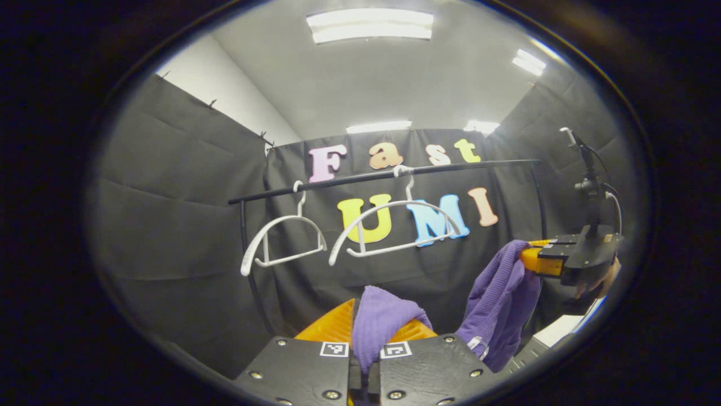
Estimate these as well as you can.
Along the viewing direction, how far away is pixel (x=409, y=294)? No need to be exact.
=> Depth: 814 millimetres.
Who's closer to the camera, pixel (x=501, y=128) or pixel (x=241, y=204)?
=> That's pixel (x=241, y=204).
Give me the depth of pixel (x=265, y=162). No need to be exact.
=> 1251 millimetres.
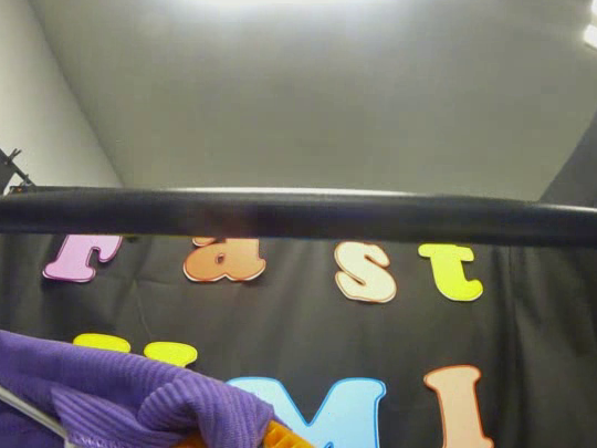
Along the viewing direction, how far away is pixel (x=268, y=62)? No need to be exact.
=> Depth: 1958 millimetres.
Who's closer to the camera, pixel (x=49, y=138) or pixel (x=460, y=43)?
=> That's pixel (x=460, y=43).
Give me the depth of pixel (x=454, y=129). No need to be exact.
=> 2304 millimetres.
